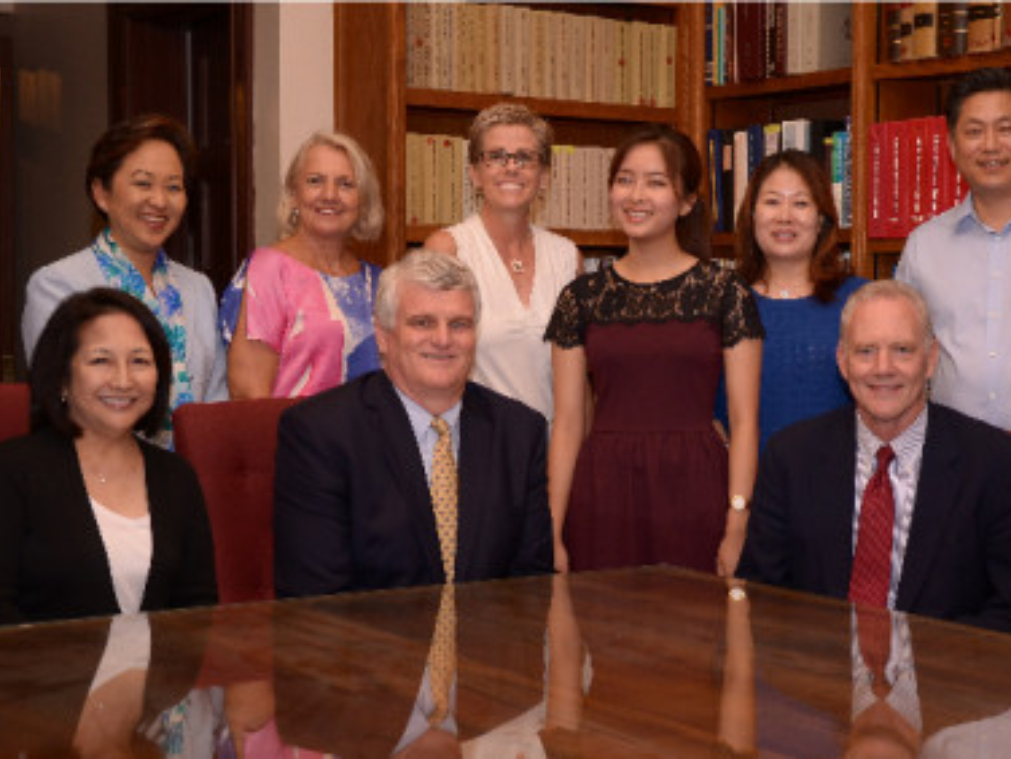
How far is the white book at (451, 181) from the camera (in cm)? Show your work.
Edges: (447, 136), (451, 223)
True span ≈ 27.4 cm
Apparent span = √((451 − 447)² + (223 − 136)²) = 87 px
Focal length ≈ 1620 px
Distance from the camera = focal length × true span / apparent span = 1620 × 27.4 / 87 = 510.2 cm
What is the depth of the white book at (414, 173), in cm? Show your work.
Edges: (412, 132), (417, 223)
True span ≈ 28.1 cm
Apparent span = √((417 − 412)² + (223 − 132)²) = 91 px
Distance from the camera = focal length × true span / apparent span = 1620 × 28.1 / 91 = 500.2 cm
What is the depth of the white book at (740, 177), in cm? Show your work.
Edges: (739, 129), (739, 211)
True span ≈ 26.5 cm
Apparent span = 211 − 129 = 82 px
Distance from the camera = focal length × true span / apparent span = 1620 × 26.5 / 82 = 523.5 cm
